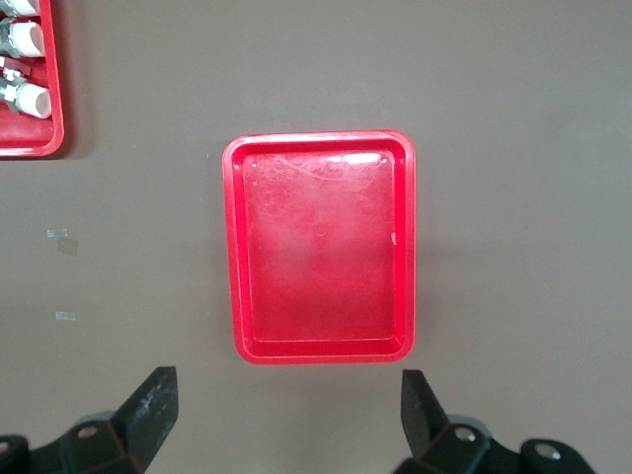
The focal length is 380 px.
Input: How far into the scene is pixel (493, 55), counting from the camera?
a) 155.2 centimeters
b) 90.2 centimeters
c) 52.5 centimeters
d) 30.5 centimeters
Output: c
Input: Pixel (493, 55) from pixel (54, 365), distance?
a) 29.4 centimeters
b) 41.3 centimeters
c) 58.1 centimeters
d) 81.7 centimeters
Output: d
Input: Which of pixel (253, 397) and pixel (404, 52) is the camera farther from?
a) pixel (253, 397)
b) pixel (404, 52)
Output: a
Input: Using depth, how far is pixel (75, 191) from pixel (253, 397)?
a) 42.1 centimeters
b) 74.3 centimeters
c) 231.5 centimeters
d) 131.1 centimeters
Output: a
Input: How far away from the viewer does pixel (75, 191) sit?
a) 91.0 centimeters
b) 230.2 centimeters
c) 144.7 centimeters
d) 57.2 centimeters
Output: d
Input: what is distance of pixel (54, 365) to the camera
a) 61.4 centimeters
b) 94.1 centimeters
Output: a
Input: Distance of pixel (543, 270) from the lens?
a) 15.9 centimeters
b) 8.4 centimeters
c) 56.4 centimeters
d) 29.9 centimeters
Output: c
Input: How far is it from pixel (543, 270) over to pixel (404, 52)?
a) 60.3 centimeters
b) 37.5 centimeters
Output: b
